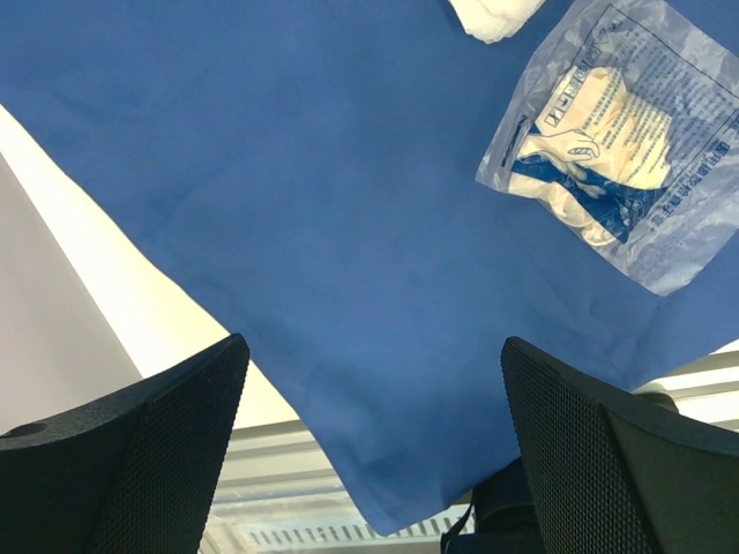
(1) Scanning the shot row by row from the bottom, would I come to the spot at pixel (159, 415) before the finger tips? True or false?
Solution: True.
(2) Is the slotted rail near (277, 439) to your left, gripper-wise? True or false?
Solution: true
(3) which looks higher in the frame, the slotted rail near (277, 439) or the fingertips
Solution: The fingertips are higher in the frame.
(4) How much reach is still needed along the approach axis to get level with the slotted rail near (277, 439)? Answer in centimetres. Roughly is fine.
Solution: 5cm along the approach axis.
